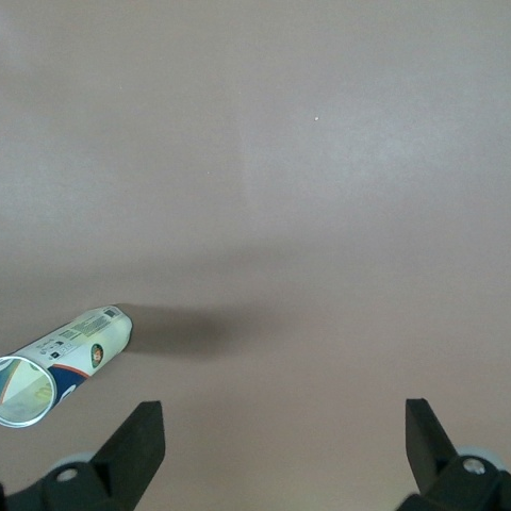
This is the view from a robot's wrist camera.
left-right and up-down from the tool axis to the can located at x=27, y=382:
30.9 cm left; 11.6 cm down.
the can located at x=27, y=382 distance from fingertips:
43.9 cm.
